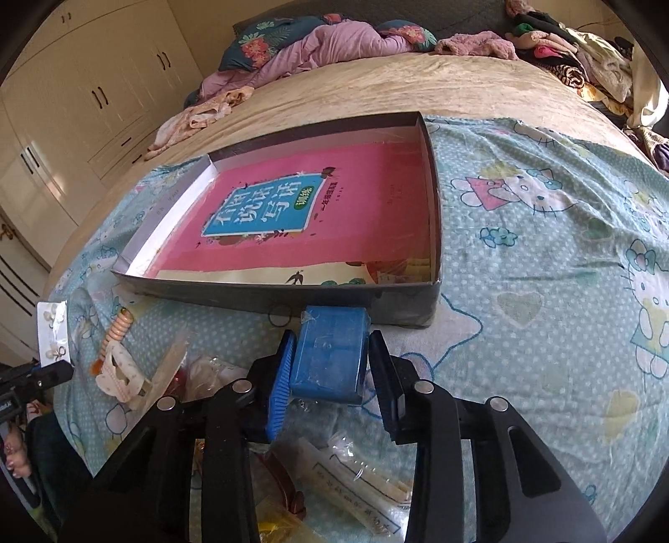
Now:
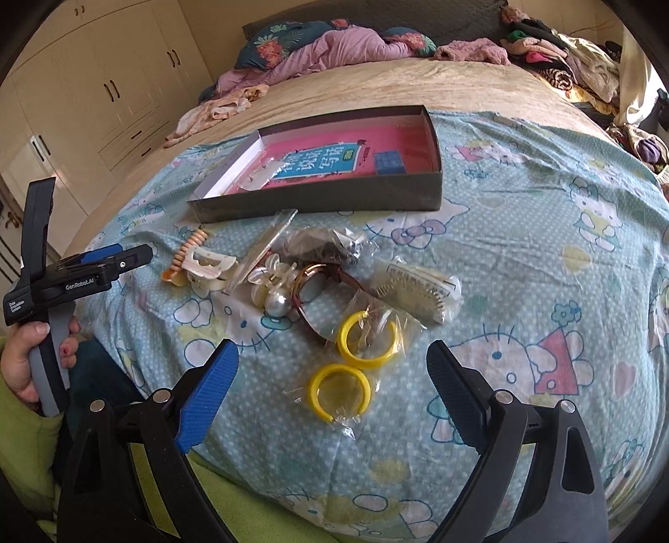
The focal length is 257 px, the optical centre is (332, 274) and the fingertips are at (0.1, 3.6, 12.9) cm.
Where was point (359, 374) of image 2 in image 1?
out of view
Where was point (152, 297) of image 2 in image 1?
[90, 387]
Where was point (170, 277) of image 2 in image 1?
[97, 373]
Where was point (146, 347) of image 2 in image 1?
[92, 443]
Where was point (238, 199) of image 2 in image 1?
[153, 284]
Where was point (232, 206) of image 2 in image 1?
[151, 288]
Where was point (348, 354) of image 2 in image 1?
out of view
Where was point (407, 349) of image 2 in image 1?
out of view
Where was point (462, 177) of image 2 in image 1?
[476, 245]
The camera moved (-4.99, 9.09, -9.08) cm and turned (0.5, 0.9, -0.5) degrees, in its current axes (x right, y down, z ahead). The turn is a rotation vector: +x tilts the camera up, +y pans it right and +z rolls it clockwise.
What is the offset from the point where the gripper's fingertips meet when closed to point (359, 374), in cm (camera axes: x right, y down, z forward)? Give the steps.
Same point in image 1: out of view, so can't triangulate
Estimated depth ~ 13.9 cm
Right of the camera ~ 1.6 cm
Down from the camera ~ 5.7 cm
From the fingertips = (right, down, depth) - fingertips = (1.6, 5.7, 13.9) - (0.1, 3.6, 12.9) = (1.5, 2.1, 1.0) cm
Between the fingers? no
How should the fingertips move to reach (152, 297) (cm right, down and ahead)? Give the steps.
Same point in image 1: (90, 387)
Lens distortion: too large to triangulate
Estimated depth ~ 24.5 cm
Right of the camera ~ -20.9 cm
Down from the camera ~ 2.7 cm
From the fingertips = (right, down, depth) - fingertips = (-20.9, 2.7, 24.5) - (0.1, 3.6, 12.9) = (-21.0, -0.9, 11.6) cm
Between the fingers? no
